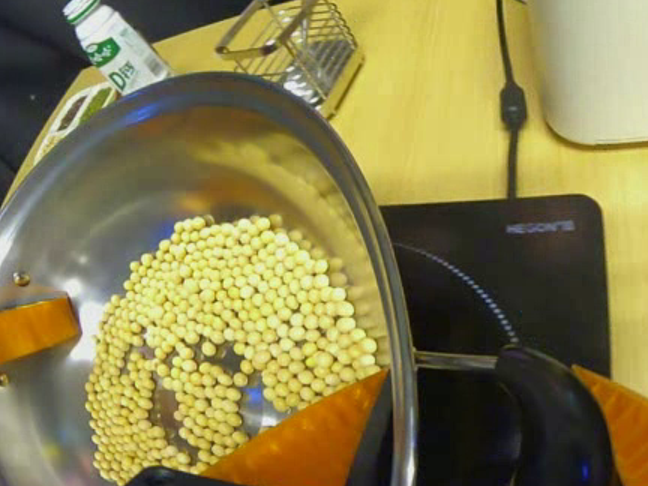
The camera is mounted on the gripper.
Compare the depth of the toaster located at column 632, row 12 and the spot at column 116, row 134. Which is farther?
the spot at column 116, row 134
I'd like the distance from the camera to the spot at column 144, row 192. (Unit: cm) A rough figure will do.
about 26 cm
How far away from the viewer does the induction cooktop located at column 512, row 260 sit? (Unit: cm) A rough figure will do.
about 22 cm
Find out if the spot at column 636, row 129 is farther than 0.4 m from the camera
no
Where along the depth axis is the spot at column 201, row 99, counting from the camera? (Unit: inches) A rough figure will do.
about 8 in
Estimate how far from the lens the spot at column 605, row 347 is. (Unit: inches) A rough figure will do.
about 7 in
